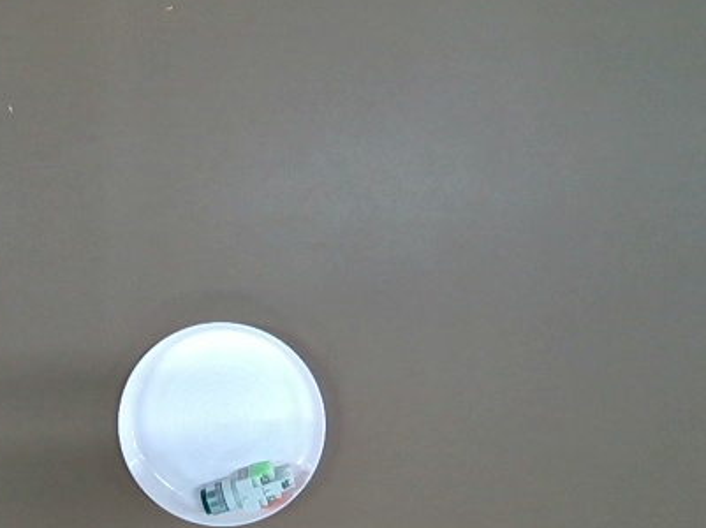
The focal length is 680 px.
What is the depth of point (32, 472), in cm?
62.7
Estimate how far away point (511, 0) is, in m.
0.595
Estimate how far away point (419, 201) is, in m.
0.607
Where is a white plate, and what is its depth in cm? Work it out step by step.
Pixel: (222, 400)
Edge pixels: (118, 424), (324, 424)
Span in pixels = 324 - 118 = 206 px
Actual span ≈ 18.5 cm
Distance = focal length · actual span / span in pixels = 680 · 18.5 / 206 = 61.1 cm
